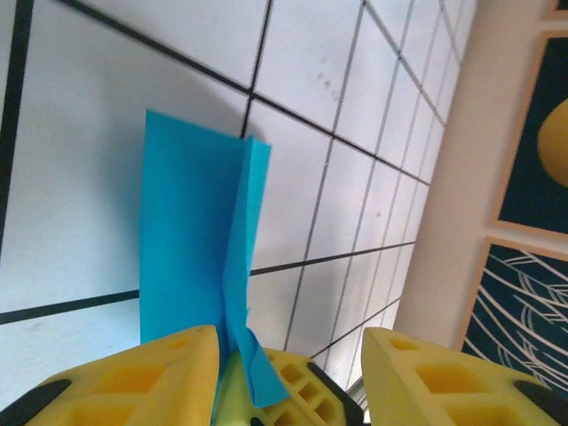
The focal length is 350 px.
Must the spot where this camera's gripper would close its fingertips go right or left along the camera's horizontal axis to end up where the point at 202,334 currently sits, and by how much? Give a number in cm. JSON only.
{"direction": "left", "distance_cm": 2.0}

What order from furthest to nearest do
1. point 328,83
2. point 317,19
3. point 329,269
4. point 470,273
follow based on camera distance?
point 470,273, point 329,269, point 328,83, point 317,19

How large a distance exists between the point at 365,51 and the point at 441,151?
0.42 metres

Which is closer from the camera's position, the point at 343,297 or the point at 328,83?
the point at 328,83

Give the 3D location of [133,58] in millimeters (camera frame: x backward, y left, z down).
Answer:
(-125, 54, -56)

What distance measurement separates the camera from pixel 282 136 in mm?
212

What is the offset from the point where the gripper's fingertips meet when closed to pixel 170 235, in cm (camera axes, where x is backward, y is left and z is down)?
(-5.3, 4.8, -2.6)

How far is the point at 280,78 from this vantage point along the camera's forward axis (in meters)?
0.20

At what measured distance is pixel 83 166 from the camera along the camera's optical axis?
120 mm

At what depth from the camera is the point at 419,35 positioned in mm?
374

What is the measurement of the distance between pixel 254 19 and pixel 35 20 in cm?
9.8

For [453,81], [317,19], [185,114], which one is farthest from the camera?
[453,81]

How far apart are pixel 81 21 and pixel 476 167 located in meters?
0.64

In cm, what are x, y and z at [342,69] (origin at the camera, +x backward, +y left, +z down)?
(-25.3, -4.3, -10.5)

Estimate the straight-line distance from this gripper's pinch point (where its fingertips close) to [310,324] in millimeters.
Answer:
230

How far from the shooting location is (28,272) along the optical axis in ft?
0.37

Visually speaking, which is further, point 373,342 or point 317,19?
point 317,19

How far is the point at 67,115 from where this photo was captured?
0.11 m

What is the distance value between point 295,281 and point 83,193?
0.18 meters

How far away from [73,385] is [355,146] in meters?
0.28

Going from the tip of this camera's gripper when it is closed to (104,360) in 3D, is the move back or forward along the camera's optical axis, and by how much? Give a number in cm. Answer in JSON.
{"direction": "back", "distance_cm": 2.3}

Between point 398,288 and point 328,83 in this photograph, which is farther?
point 398,288

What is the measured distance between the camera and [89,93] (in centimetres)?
11.6

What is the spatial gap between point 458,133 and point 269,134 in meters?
0.54

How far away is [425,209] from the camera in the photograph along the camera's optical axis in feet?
2.11

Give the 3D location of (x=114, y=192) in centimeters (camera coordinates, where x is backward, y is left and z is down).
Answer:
(-13.2, 6.3, -0.9)

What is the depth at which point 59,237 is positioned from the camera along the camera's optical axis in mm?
119
